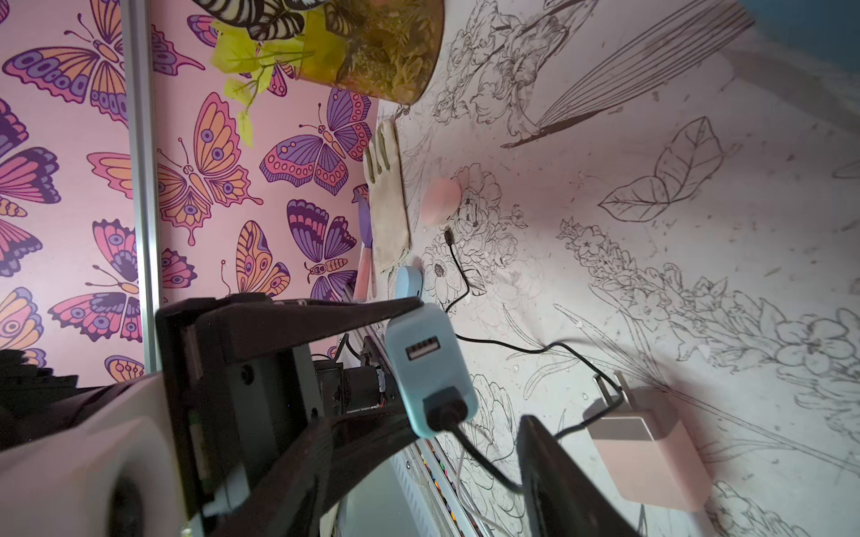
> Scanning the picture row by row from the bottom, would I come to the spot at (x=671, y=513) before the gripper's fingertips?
Yes.
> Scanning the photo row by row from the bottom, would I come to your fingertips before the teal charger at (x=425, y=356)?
Yes.
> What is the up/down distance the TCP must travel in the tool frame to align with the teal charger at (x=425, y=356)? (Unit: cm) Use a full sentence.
In the gripper's own frame, the teal charger at (x=425, y=356)'s up/down displacement from the approach line is 1.1 centimeters up.
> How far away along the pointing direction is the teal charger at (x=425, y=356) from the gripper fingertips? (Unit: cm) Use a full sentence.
Measured along the approach axis, the fingertips are short of the teal charger at (x=425, y=356) by 2.1 centimeters.
